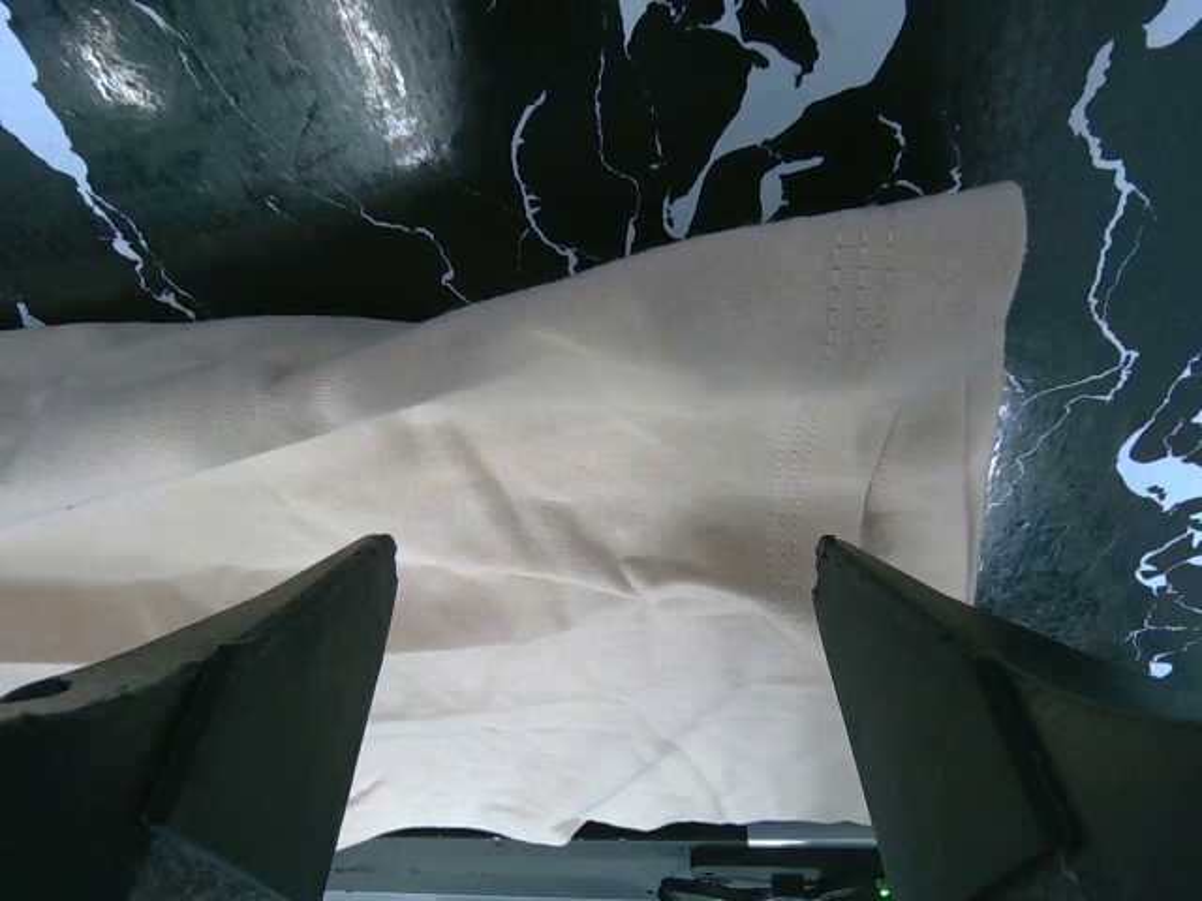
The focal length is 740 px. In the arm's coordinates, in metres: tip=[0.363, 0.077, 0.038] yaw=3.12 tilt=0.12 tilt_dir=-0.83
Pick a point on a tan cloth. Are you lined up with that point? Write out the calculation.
Tan cloth: pixel (607, 460)
Where the gripper would land: (609, 470)
Offset right in the image ≈ 0.000 m
Offset up in the image ≈ 0.003 m
Image right, in the arm's axes = (cos(yaw), sin(yaw)) = (cos(3.12), sin(3.12)) = (-1.000, 0.022)
Image up, in the arm's axes = (-sin(yaw), cos(yaw)) = (-0.022, -1.000)
Move = offset right × image right + offset up × image up = 0.000 × (-1.000, 0.022) + 0.003 × (-0.022, -1.000) = (0.000, -0.003) m
Target = tip + move = (0.363, 0.077) + (0.000, -0.003) = (0.363, 0.074) m
Length of the move = √(0.000² + (-0.003)²) = 0.003 m
Lined up (within 0.02 m)? 0.003 < 0.02, so yes
